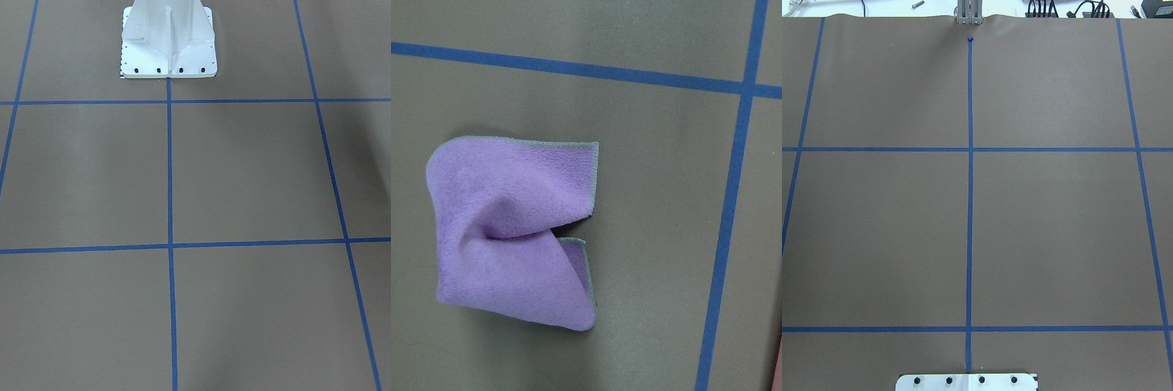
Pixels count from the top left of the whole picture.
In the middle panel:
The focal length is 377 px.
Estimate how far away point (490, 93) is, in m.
0.324
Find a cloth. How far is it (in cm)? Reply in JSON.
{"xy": [511, 236], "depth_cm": 28.5}
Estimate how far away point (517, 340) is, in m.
0.332
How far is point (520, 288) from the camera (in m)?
0.248
